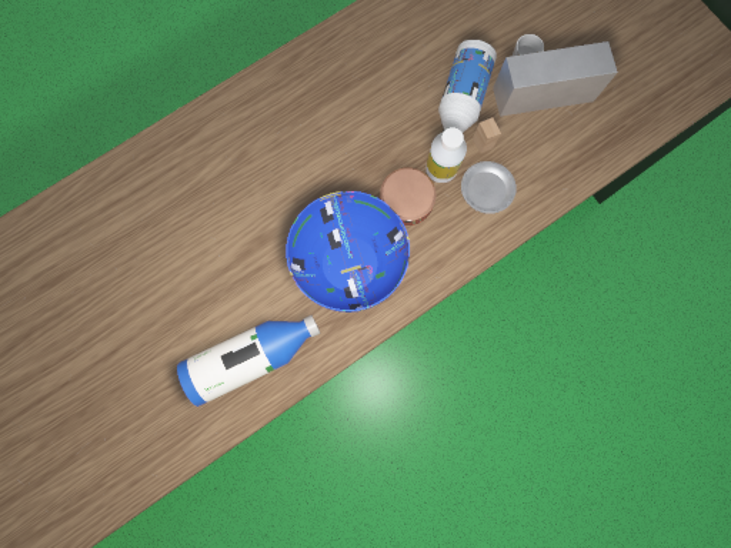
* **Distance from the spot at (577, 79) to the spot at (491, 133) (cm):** 14.7
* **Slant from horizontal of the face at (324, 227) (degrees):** 54
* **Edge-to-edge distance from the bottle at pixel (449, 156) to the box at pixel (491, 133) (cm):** 4.0
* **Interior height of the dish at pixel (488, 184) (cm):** 1.2
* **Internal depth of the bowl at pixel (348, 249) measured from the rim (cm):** 8.8
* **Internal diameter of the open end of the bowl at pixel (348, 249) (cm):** 16.5
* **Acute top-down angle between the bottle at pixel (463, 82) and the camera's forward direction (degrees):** 18
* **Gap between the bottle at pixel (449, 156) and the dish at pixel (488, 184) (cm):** 1.1
